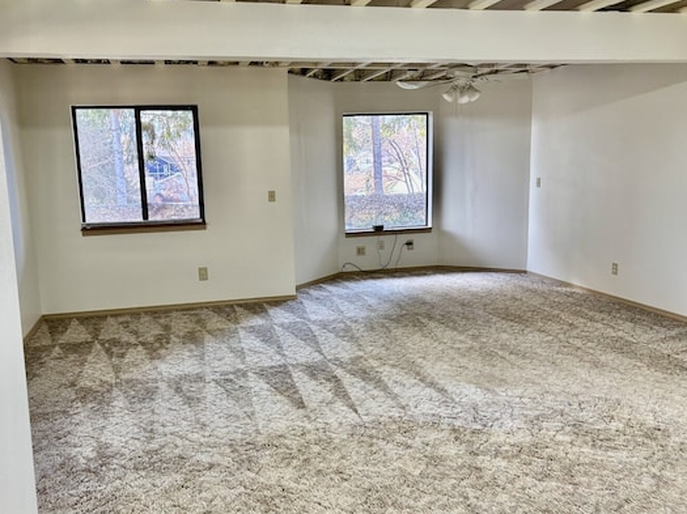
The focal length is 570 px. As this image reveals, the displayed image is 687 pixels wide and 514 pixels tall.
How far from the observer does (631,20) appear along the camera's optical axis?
4.06 metres

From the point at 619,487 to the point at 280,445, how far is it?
5.03 feet

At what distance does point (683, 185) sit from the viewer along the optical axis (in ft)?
15.8

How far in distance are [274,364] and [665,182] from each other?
3.65m

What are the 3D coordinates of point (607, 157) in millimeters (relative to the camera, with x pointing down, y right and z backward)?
(-948, 2519, -5594)

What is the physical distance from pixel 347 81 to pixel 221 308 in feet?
10.5

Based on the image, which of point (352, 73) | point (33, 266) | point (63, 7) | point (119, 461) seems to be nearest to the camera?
point (119, 461)

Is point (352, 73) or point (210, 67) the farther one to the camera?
point (352, 73)

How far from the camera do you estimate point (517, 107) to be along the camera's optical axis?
681 cm

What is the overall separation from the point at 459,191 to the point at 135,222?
13.2ft

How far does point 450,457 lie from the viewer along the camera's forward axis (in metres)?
2.70

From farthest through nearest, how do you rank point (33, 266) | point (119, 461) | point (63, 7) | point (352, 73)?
point (352, 73)
point (33, 266)
point (63, 7)
point (119, 461)

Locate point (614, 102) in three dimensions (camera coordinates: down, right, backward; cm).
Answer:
(-144, 252, -548)

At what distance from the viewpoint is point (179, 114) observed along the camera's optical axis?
5.32 meters

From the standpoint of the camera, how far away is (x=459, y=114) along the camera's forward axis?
285 inches

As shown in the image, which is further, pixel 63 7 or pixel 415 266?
pixel 415 266

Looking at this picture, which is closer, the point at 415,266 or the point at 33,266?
the point at 33,266

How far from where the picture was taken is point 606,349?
4211 mm

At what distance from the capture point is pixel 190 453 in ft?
9.12

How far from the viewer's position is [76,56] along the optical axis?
3.28m

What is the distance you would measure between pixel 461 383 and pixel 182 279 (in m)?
3.06

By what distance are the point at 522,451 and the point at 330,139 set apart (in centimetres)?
483

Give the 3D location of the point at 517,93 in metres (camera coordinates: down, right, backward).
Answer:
(-1.90, 2.02, -6.79)
